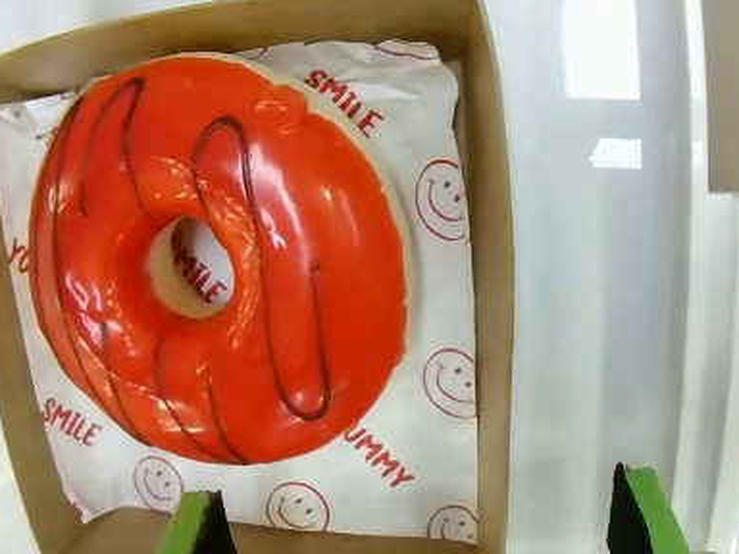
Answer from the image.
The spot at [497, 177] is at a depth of 14 cm.
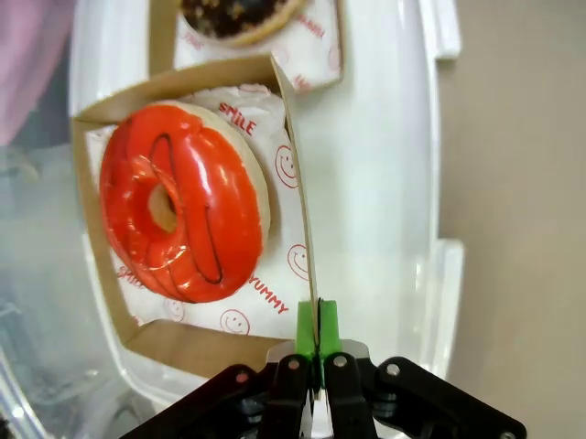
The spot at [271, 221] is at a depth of 14 cm.
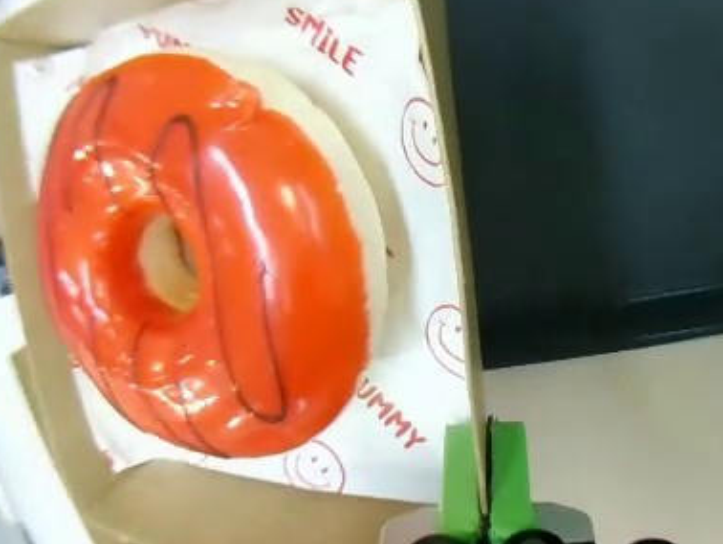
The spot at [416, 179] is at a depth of 13 cm.
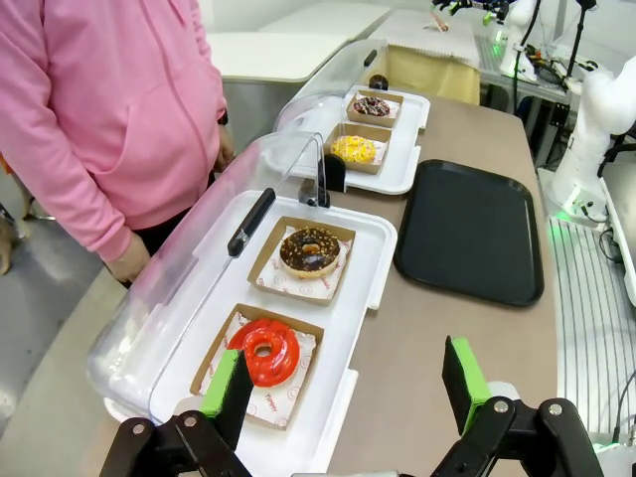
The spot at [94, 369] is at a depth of 30 cm.
